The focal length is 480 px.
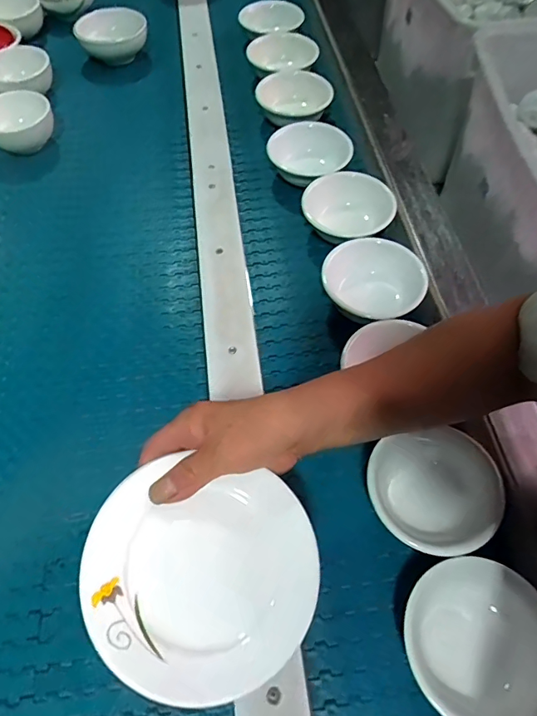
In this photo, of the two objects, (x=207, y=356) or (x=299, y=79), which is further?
(x=299, y=79)

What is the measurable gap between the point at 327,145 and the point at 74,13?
1.889ft

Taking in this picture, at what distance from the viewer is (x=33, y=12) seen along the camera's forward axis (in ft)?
2.774

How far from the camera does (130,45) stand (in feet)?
2.668

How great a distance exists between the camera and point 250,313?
53.9cm

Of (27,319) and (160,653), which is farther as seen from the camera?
(27,319)

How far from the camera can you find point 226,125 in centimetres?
73.6

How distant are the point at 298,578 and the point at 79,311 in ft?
1.303

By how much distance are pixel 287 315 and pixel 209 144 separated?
323 millimetres

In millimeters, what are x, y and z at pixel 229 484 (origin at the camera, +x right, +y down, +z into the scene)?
(-27, 90, 341)

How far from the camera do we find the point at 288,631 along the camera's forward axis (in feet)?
0.989

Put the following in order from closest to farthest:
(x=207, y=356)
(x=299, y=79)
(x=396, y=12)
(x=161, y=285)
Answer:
(x=207, y=356)
(x=161, y=285)
(x=299, y=79)
(x=396, y=12)

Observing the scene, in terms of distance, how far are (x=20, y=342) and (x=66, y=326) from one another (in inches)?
2.00

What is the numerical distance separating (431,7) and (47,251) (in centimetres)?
146.8

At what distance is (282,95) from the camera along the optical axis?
0.733 metres

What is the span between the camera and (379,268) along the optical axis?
555mm

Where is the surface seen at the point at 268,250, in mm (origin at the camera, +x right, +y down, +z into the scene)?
(-1, -138, 612)

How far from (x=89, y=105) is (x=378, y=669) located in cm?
84.2

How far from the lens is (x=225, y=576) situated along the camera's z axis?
1.033ft

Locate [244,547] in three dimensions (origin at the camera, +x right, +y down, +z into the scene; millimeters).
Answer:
(-16, 129, 325)

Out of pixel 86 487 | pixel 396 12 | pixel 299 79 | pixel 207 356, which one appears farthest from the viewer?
pixel 396 12

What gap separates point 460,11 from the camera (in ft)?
7.205

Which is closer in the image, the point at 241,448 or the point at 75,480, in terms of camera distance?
the point at 241,448
